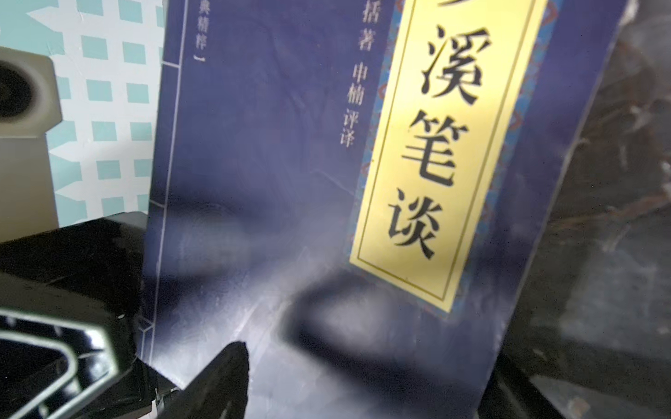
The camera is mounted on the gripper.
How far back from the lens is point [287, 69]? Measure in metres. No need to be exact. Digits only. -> 0.09
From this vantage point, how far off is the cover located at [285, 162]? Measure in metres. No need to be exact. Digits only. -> 0.09
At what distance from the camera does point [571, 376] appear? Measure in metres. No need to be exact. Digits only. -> 0.08
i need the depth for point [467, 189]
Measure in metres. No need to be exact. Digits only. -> 0.07
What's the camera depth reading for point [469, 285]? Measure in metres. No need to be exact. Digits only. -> 0.07
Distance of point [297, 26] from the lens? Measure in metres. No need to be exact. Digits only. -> 0.08
